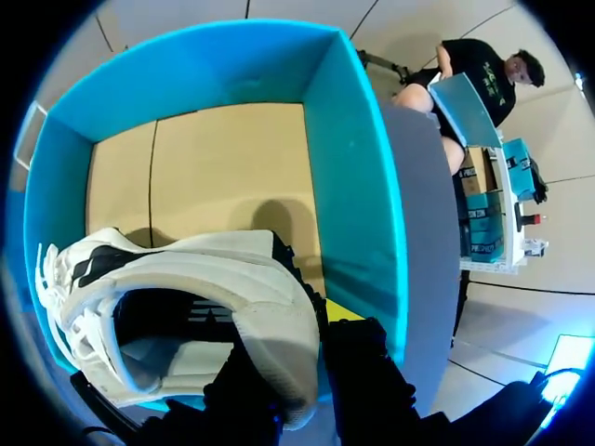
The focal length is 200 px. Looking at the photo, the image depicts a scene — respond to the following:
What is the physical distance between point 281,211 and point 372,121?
5.76 inches

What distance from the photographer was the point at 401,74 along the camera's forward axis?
4.315 feet

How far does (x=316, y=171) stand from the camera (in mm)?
220

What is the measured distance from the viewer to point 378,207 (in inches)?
4.74

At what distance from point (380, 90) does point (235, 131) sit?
1575 millimetres

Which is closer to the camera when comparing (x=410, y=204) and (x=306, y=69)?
(x=306, y=69)

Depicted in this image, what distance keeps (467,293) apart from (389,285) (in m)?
1.913

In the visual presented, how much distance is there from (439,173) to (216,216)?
394 millimetres

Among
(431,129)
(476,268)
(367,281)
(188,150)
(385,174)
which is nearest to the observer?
(385,174)

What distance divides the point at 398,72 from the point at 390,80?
0.233m

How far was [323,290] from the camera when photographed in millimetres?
238

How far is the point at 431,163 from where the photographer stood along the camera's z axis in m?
0.313

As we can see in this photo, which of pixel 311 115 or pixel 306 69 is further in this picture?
pixel 311 115

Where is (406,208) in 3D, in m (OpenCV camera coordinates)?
(0.154, -0.032, 0.285)

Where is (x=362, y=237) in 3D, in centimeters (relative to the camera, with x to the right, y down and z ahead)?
(3.9, 0.7, 14.5)

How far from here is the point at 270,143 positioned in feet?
0.734

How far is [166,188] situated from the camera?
0.612 feet

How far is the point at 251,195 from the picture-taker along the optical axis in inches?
8.54

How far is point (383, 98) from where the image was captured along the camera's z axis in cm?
122.4

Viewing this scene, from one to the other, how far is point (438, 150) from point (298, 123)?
299 millimetres

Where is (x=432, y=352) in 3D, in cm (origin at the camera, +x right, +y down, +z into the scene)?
(27.3, 27.7, 30.8)

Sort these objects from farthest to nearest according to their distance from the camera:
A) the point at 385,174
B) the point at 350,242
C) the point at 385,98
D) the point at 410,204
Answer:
the point at 385,98, the point at 410,204, the point at 350,242, the point at 385,174
